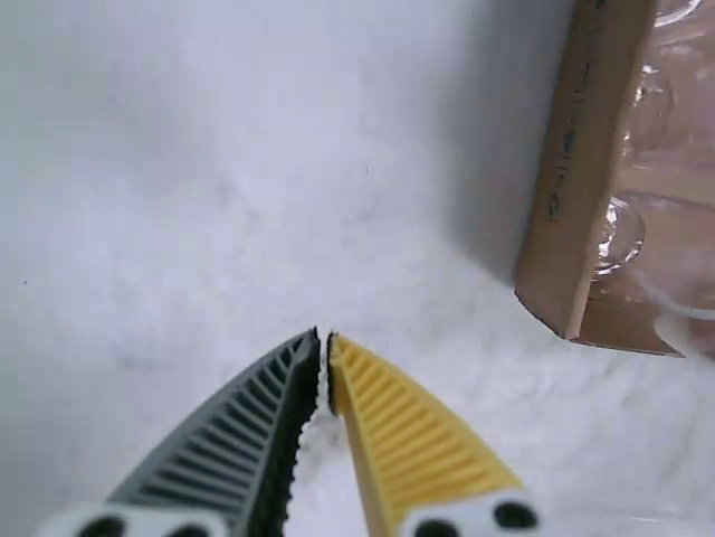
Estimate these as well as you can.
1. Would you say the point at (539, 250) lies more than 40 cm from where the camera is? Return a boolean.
false
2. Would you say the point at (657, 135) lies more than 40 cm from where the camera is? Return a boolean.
false
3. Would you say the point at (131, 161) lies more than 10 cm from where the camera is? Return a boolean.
true
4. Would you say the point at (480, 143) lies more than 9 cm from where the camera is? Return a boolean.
true
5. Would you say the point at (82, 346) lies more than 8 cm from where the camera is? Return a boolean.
true
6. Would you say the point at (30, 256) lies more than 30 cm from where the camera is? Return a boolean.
false
